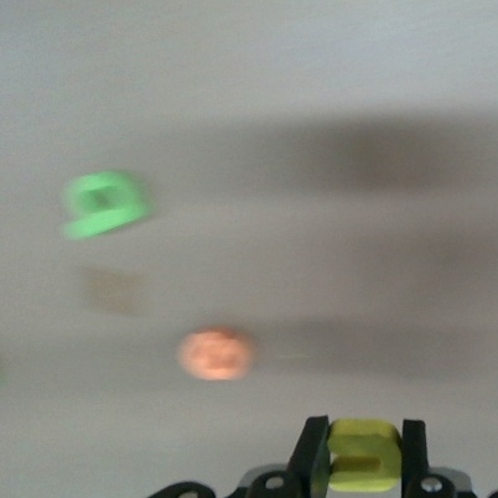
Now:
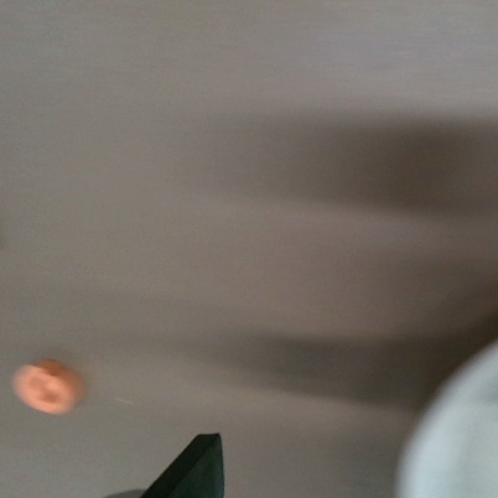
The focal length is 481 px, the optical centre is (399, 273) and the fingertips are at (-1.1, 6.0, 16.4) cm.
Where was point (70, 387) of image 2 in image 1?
[246, 349]
